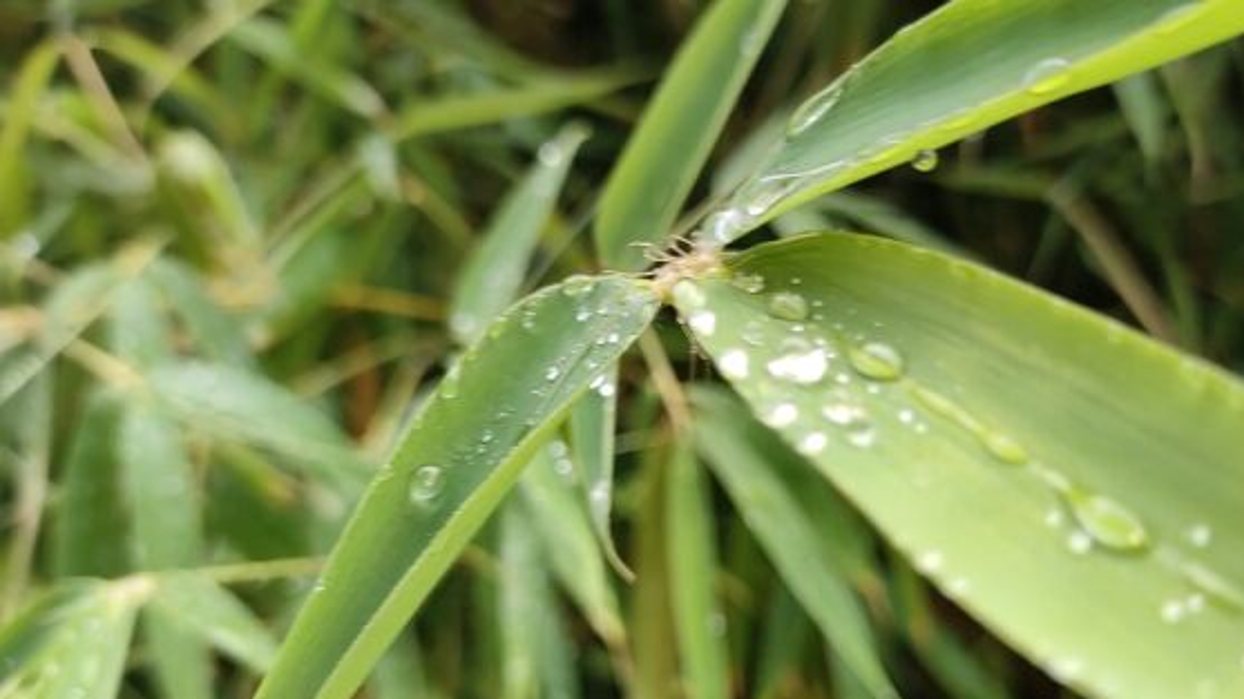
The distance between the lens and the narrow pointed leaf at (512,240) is 21 cm.
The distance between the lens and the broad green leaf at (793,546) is 20 cm.
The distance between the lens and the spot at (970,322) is 14 cm.
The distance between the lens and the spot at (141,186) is 24 cm.
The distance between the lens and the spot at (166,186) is 23 cm.
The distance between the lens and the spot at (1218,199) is 23 cm.
